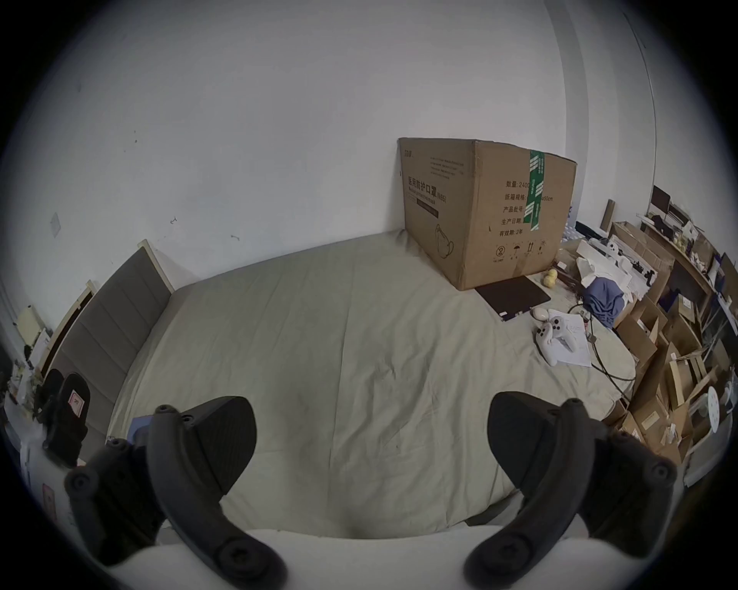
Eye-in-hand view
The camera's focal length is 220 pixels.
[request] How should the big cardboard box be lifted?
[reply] With both hands, from underneath
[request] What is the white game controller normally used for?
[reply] It is used to control video games.
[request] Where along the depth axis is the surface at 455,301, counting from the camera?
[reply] The camera is 27.1 in from the surface at 455,301.
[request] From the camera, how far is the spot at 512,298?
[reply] About 26.2 in from the camera.
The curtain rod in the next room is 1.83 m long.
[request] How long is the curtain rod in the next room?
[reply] 1.83 m
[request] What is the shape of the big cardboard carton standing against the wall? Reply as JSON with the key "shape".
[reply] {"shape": "cuboid"}
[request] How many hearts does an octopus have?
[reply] Three hearts
